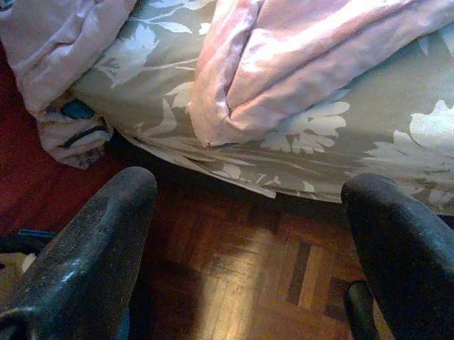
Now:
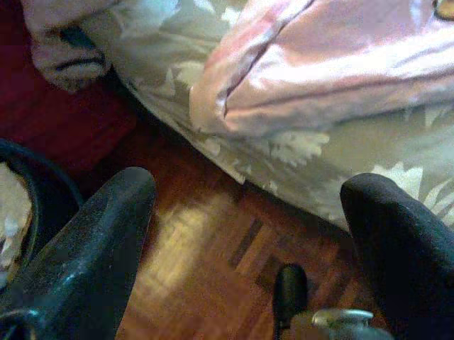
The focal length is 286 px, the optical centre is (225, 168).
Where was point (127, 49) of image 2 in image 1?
[120, 97]
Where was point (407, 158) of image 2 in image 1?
[447, 94]
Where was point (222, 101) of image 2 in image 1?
[222, 102]
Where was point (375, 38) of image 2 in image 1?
out of view
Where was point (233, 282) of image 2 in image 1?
[301, 321]
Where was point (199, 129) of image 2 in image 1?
[209, 143]
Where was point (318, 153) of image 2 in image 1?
[343, 125]
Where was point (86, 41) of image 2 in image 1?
[84, 110]
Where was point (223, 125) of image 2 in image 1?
[231, 126]
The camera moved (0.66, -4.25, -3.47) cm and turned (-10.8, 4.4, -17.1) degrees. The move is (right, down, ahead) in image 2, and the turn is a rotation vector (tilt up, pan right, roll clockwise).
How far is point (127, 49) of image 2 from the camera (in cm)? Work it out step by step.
In image 1: (120, 97)
Lens distortion: small
With the camera's turn undone = (120, 97) rotated by (10.8, -4.4, 17.1) degrees = (122, -2)
Shift in y = -2 - 49 = -51 px
Pixels from centre = -2 - 168 = -170 px
Depth = (focal length * move down - pixels from centre * move ahead) / shift = (286 * (-4.25) - (-170) * (-3.47)) / (-51) = (-1215.5 - 589.9) / (-51) = -1805.4 / (-51) = 35.4 cm
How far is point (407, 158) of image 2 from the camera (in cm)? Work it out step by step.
In image 1: (447, 94)
Lens distortion: too large to triangulate
Depth: about 26.9 cm
